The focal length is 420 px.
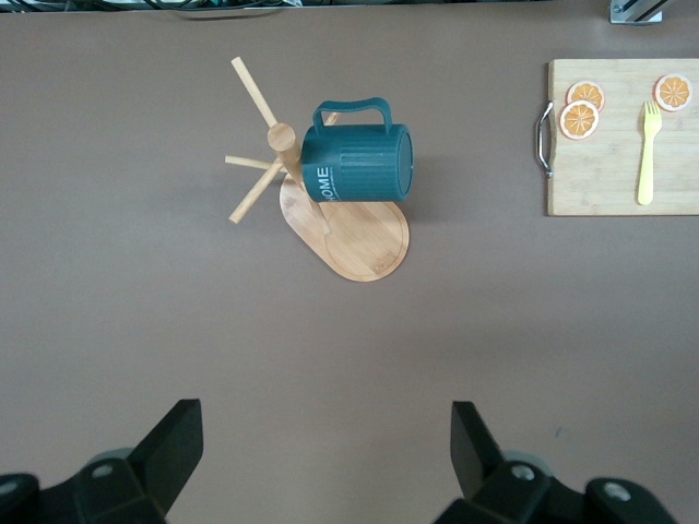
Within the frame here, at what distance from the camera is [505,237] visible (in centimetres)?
66.5

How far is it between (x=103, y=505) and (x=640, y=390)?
803 mm

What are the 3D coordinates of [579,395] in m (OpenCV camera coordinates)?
(0.367, 0.209, 0.680)

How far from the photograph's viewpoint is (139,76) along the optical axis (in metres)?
0.637

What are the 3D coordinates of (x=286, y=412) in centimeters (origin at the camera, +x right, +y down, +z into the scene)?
(-10.5, 23.0, 66.9)

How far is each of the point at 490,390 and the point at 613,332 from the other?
21.9 centimetres

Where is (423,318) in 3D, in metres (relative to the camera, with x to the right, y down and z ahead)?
(0.111, 0.081, 0.667)

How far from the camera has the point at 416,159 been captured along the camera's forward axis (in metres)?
0.655

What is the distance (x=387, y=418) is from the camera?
2.209ft

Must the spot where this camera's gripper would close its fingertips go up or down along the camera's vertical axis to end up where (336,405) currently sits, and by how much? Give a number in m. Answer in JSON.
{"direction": "down", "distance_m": 0.158}

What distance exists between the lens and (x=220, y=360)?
0.661m

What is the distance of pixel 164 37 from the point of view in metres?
0.636

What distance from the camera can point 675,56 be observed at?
65.8 cm

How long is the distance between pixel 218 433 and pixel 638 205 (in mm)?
748

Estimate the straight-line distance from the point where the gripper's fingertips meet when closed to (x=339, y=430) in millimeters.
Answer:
546

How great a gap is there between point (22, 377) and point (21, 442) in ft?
0.341

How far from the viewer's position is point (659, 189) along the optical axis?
65.3cm

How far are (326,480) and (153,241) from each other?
46.5cm

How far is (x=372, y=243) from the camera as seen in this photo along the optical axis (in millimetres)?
649

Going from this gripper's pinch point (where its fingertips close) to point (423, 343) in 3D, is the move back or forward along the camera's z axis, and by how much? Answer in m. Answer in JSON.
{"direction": "forward", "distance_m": 0.505}

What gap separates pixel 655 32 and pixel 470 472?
2.652 ft

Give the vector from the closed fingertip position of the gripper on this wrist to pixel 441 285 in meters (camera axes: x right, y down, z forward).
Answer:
(0.150, -0.033, 0.501)
